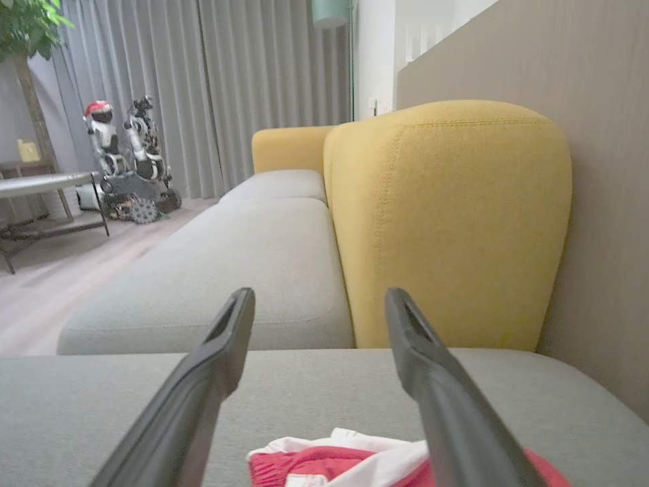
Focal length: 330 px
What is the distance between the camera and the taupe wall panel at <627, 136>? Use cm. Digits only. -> 40.3
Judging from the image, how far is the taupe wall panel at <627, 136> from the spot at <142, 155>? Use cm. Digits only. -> 290.9
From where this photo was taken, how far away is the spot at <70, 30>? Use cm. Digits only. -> 315.3
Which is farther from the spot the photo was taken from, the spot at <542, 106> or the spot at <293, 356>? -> spot at <542, 106>
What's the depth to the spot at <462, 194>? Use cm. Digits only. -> 45.5
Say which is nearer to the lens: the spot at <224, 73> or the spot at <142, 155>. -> spot at <142, 155>
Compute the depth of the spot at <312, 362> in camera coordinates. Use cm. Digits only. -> 42.0
